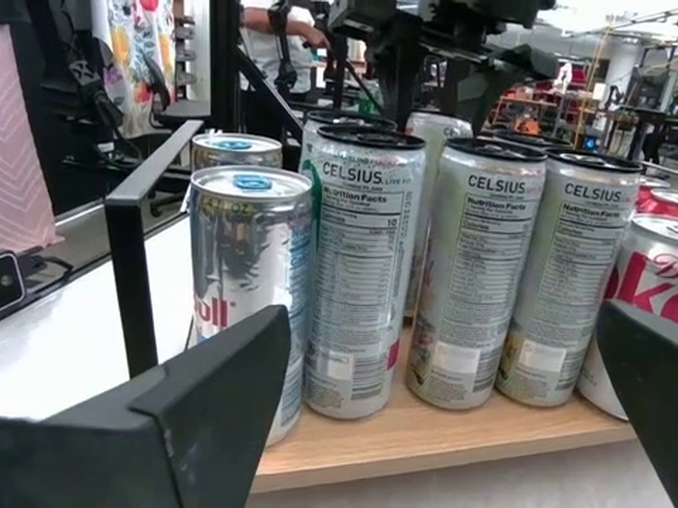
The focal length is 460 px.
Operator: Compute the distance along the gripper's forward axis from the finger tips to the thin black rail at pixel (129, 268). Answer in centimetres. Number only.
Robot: 5.9
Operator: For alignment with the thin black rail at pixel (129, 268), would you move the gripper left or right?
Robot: left
